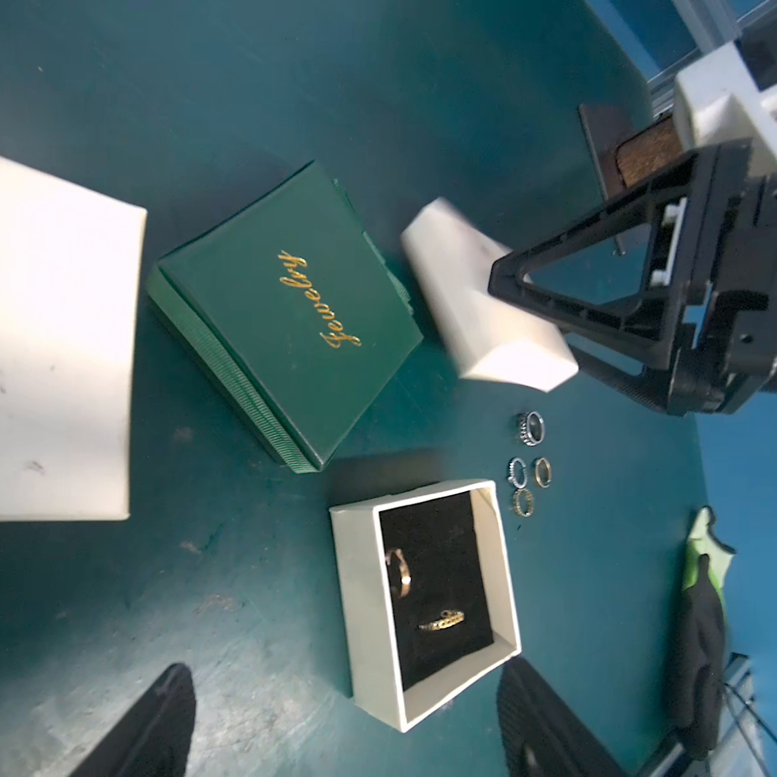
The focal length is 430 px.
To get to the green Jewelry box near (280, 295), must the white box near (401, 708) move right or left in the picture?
Left.
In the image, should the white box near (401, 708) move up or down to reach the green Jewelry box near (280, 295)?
Up.
